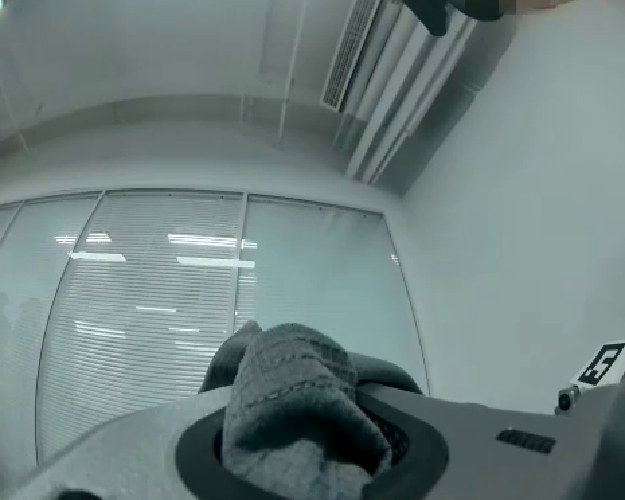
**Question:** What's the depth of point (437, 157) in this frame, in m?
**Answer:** 1.477 m

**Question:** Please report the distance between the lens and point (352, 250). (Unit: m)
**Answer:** 1.344 m

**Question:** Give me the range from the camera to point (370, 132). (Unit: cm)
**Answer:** 150.7 cm

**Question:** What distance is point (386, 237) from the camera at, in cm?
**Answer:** 152.1 cm

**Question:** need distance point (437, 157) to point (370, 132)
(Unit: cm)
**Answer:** 58.2 cm

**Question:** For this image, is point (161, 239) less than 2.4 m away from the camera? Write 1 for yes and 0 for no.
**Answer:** 1

